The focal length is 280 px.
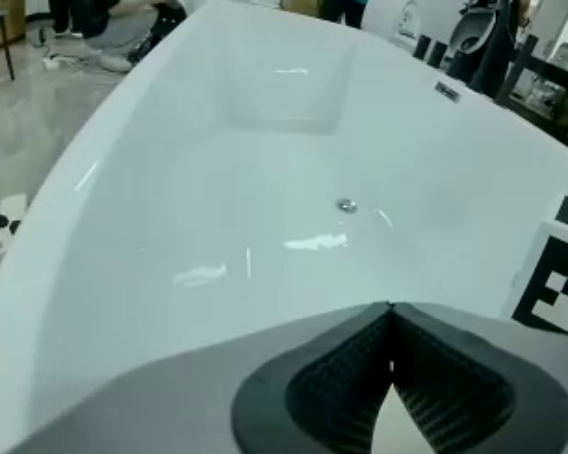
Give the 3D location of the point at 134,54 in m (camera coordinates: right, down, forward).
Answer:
(-1.086, -1.077, 1.716)

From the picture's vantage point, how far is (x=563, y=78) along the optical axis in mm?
1371

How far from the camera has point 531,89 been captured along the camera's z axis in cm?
209.5

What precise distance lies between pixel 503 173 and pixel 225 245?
2.144 feet

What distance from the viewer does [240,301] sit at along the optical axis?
598mm

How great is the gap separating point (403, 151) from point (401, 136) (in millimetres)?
53

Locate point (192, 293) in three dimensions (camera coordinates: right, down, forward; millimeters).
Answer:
(-188, 136, 606)

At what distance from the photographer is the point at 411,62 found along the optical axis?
28.76 inches

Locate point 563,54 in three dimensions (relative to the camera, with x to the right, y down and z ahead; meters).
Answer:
(3.610, -2.273, 2.040)

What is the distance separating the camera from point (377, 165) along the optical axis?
2.939 ft

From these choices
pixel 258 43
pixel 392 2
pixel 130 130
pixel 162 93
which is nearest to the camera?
pixel 130 130

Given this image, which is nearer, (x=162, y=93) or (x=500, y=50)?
(x=162, y=93)

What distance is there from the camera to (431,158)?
667 mm

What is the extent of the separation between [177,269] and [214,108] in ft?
2.172

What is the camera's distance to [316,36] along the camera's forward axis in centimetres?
101.7

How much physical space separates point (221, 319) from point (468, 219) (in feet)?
1.871

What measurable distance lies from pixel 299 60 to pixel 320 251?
2.657 feet

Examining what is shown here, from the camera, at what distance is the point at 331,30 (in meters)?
1.017

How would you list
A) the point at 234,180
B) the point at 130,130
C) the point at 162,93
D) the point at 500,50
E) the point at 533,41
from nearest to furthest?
the point at 130,130, the point at 162,93, the point at 533,41, the point at 500,50, the point at 234,180

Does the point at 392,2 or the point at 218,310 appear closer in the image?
the point at 218,310

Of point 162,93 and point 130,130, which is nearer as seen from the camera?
point 130,130

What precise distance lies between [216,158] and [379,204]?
0.554 m

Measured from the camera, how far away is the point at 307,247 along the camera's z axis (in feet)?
2.381
